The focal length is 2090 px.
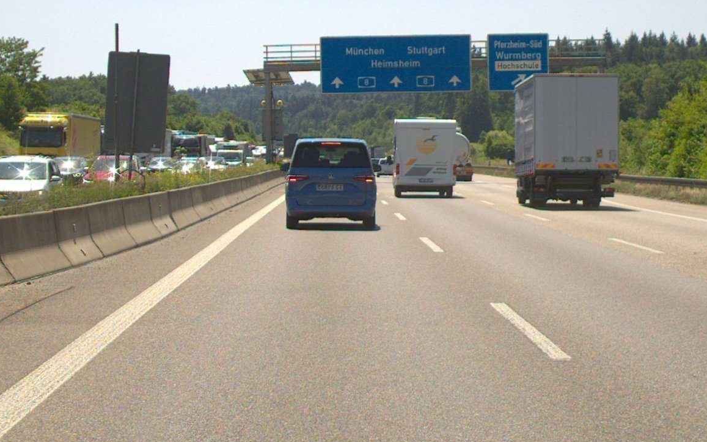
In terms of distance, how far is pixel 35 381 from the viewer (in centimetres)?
1424

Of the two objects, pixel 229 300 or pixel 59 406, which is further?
pixel 229 300

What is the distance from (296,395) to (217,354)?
107 inches

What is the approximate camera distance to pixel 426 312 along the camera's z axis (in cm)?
2068

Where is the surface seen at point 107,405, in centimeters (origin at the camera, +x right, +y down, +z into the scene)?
(-151, 113, 1289)

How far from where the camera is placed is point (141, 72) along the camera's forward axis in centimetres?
4272

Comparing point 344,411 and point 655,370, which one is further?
point 655,370

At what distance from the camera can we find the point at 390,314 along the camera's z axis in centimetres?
2020

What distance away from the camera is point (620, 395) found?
1364 centimetres

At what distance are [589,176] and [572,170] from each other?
1.74ft

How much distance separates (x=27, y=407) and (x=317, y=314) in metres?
7.54

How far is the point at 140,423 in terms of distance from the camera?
12098 mm

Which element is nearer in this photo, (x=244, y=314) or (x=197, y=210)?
(x=244, y=314)

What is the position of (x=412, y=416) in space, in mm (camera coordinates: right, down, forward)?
(355, 1159, 12559)

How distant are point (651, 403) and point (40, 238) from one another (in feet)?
45.2

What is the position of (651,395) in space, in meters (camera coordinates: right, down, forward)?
(1.94, 1.13, 13.69)

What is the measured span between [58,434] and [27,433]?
0.18m

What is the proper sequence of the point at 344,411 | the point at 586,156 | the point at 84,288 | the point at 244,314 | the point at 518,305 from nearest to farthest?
the point at 344,411 → the point at 244,314 → the point at 518,305 → the point at 84,288 → the point at 586,156

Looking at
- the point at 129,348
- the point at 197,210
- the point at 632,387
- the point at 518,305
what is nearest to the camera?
the point at 632,387

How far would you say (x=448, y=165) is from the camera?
78.3 meters

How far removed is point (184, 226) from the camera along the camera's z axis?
39270mm

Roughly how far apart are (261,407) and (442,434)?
151 cm

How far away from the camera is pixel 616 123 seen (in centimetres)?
6110
